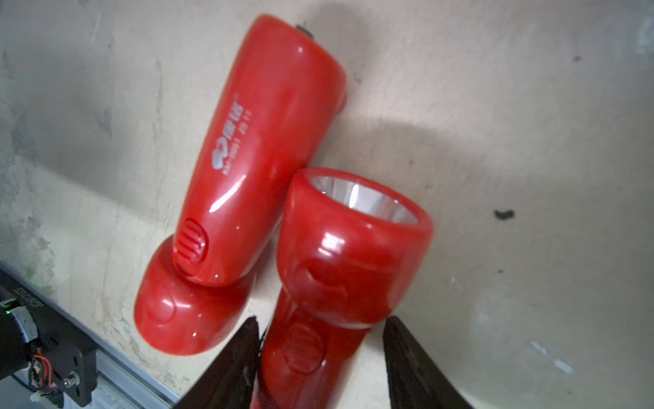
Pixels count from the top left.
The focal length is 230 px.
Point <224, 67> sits 0.11 meters from the camera.
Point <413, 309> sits 0.10 meters from the camera.
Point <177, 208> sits 0.14 meters from the camera.
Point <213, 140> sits 0.07 meters from the camera.
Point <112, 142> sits 0.15 meters from the camera.
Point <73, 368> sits 0.21 meters from the camera.
